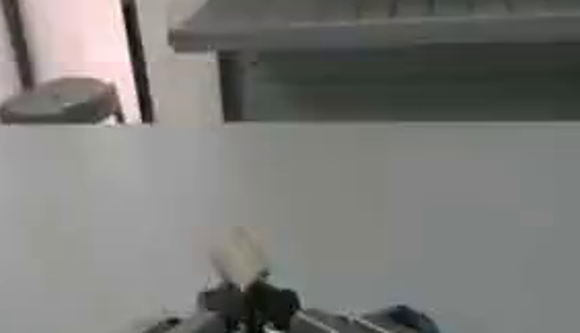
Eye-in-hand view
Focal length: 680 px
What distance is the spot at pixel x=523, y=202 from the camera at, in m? Approximately 0.412 m.
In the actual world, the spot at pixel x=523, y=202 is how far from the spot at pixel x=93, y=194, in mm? Roughly 278 mm in a straight line.
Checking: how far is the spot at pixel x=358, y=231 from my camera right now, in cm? Close to 39.7 cm.
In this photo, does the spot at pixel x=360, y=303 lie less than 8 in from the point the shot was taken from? No.
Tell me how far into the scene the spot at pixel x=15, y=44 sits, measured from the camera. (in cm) Looks like 184.2 cm.
